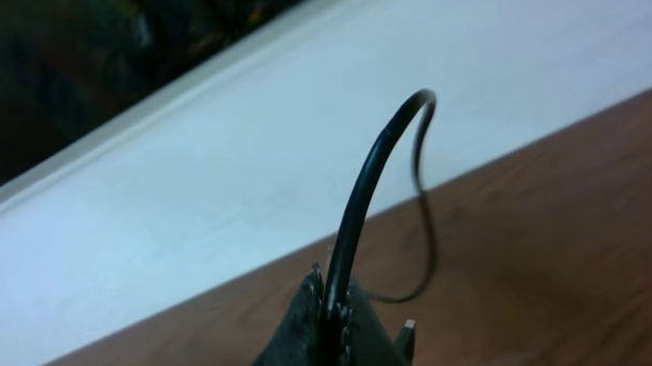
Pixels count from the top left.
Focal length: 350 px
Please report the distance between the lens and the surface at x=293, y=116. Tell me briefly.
The camera is 51.9 cm from the surface at x=293, y=116.
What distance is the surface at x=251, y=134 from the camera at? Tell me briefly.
About 52.5 cm.
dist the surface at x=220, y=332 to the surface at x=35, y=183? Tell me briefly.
39.9 cm
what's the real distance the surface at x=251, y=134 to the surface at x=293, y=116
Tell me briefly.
Approximately 7.1 cm.
